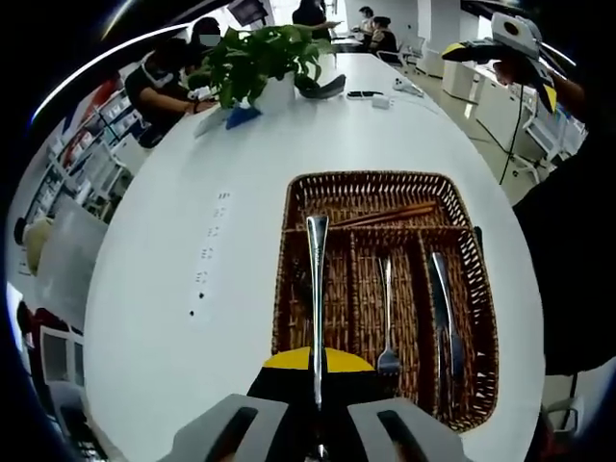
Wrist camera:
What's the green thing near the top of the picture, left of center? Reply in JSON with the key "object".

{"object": "potted plant"}

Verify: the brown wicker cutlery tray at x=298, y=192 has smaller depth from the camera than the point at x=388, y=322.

No.

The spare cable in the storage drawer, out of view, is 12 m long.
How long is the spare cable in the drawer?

12 m

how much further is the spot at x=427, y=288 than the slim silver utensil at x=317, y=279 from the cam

7.9 centimetres.

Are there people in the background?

Yes, several.

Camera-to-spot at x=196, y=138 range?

53.4 centimetres.

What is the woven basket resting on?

The white table.

